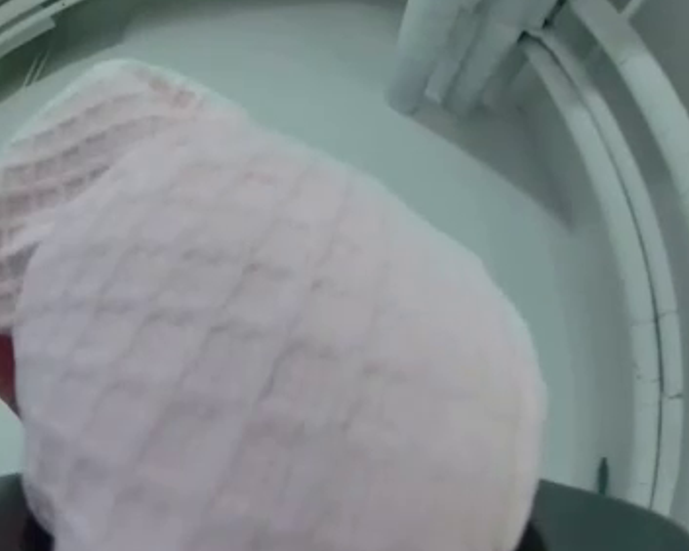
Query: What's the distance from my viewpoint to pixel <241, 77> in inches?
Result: approximately 35.7 inches
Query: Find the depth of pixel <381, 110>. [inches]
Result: approximately 36.9 inches
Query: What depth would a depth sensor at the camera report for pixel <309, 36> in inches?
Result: approximately 39.3 inches
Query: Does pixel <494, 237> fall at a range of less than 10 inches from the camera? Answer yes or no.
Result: no
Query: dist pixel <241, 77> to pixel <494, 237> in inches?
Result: approximately 39.2 inches
